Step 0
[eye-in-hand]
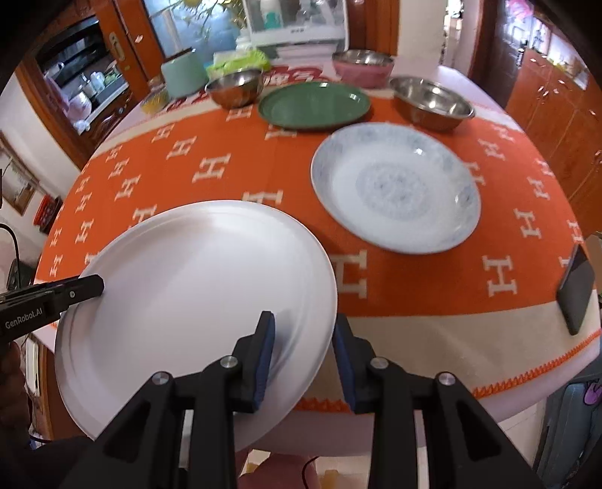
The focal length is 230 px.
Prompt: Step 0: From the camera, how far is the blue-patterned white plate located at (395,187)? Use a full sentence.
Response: The camera is separated from the blue-patterned white plate located at (395,187) by 0.219m.

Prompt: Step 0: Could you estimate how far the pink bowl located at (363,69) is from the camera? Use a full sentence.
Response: Looking through the camera, the pink bowl located at (363,69) is about 0.285m away.

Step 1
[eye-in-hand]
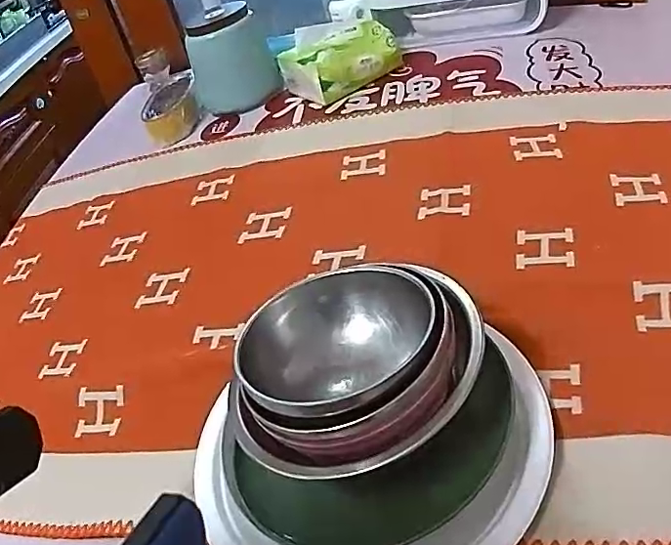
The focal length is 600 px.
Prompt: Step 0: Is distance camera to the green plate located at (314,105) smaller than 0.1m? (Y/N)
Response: N

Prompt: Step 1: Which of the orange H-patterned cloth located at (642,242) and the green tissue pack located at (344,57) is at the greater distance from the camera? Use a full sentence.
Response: Comparing how far the orange H-patterned cloth located at (642,242) and the green tissue pack located at (344,57) are from the camera, the farther is the green tissue pack.

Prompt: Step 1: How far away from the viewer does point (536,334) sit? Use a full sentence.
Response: Point (536,334) has a depth from the camera of 0.392m.

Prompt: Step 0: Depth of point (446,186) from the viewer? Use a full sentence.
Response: Point (446,186) sits 0.211m from the camera.

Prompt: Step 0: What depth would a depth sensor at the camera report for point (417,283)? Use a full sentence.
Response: The distance between the lens and point (417,283) is 0.181m.

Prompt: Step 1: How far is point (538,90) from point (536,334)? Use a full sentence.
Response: A string stretched from point (538,90) to point (536,334) would measure 0.365m.

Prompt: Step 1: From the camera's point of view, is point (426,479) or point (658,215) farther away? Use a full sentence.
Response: Depth comparison of point (658,215) and point (426,479): the farther is point (658,215).

